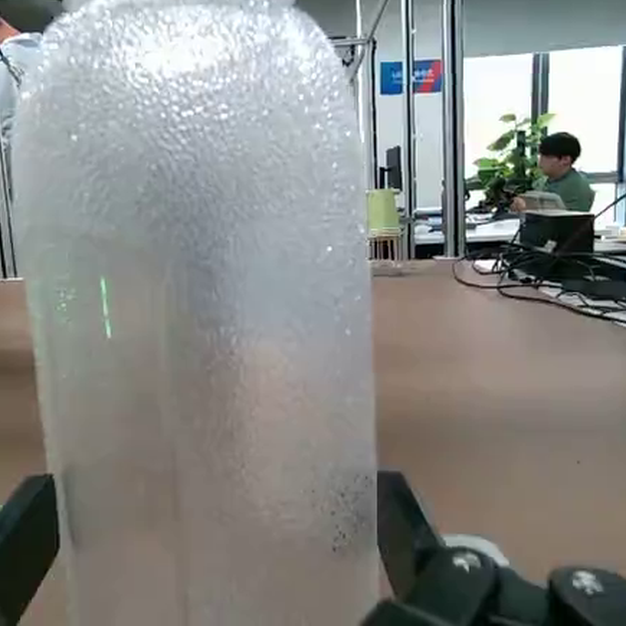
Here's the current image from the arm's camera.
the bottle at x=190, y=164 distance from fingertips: 3.5 inches
